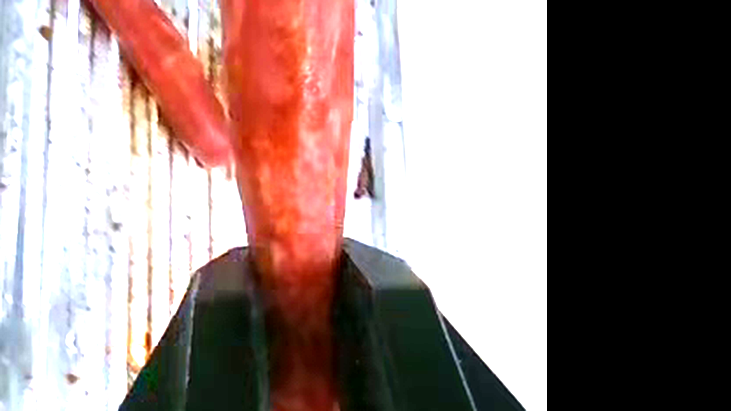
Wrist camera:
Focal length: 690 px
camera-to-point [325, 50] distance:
8.3 centimetres
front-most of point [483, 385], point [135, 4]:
Point [483, 385]
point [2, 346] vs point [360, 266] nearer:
Point [360, 266]
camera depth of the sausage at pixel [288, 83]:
8.2 centimetres
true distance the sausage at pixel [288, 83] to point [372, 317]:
2.9 centimetres
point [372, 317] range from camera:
7.3 centimetres
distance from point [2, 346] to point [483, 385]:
15.8 centimetres
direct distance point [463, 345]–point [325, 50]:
3.8 centimetres
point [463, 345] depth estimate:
7.1 centimetres
